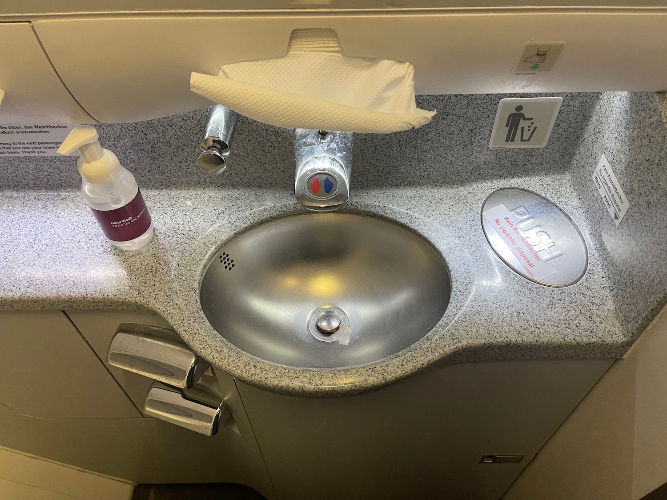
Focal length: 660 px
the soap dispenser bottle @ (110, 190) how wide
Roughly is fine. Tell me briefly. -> Around 5 cm, I'd say.
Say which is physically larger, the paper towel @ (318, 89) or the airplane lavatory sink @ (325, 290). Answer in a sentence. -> The airplane lavatory sink is bigger.
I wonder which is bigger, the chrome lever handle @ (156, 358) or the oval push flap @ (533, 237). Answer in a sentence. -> The oval push flap is bigger.
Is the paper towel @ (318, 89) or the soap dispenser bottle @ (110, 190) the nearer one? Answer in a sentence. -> The paper towel is closest.
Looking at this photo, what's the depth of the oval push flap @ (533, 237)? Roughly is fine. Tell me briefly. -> Close to 75 cm.
